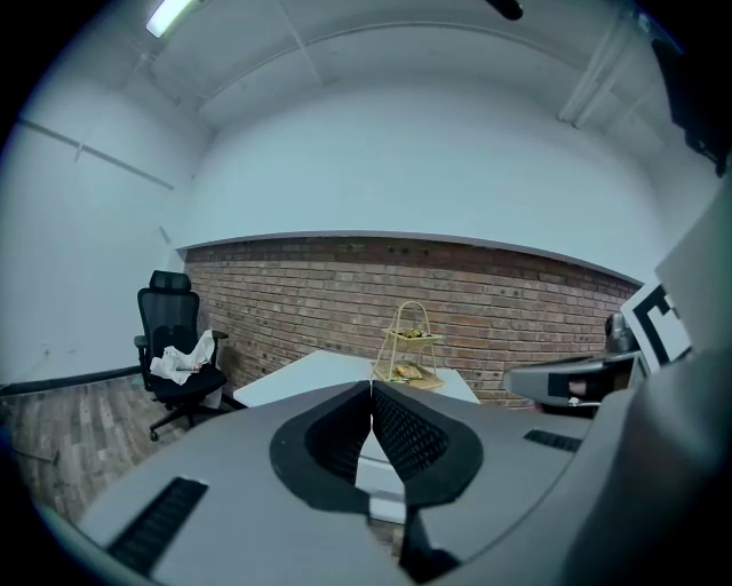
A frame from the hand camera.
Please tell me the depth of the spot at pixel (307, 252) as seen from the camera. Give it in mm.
1037mm
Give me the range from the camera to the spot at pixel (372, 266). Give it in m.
0.951m
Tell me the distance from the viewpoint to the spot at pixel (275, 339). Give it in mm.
1067mm
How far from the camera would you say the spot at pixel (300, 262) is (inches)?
41.1in
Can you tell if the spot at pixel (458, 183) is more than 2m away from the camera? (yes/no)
no
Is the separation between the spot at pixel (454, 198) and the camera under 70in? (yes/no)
yes
